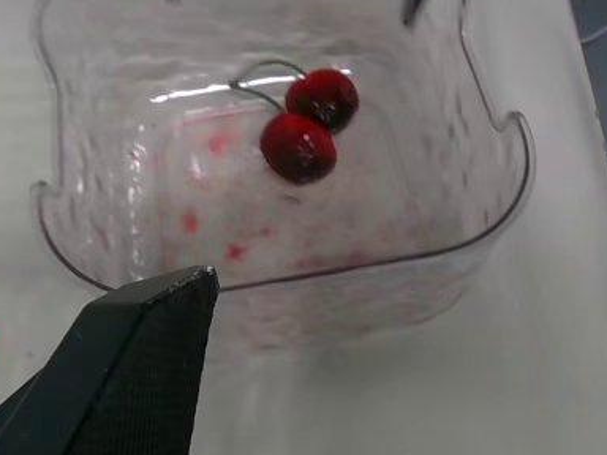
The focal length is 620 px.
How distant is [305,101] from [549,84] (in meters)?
0.120

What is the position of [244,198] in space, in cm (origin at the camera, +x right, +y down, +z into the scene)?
(-2.4, -1.2, 26.9)

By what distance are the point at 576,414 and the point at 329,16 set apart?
0.217 meters

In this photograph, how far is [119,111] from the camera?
0.291 meters

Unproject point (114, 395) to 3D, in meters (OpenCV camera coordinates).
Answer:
(-0.019, 0.017, 0.066)

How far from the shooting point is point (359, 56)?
0.995 ft

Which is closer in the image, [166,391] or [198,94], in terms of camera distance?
[166,391]

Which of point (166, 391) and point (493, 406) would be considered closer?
point (166, 391)

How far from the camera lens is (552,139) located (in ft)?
0.908

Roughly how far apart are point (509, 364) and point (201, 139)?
0.162 metres

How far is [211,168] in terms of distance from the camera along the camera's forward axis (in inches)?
10.90

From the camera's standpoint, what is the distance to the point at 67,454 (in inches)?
2.30

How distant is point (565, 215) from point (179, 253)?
16.2 centimetres

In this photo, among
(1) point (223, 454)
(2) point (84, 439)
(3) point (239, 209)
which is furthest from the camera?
(3) point (239, 209)

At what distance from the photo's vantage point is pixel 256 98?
11.58 inches

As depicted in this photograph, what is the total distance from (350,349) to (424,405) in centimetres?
3.4

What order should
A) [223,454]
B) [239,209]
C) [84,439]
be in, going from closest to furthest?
[84,439]
[223,454]
[239,209]

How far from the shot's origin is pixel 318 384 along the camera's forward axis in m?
0.226

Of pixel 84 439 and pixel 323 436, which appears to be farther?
pixel 323 436

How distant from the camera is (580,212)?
0.845 ft

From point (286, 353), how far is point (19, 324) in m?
0.099

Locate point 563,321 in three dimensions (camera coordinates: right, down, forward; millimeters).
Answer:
(101, 36, 233)

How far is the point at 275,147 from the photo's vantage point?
0.259 metres
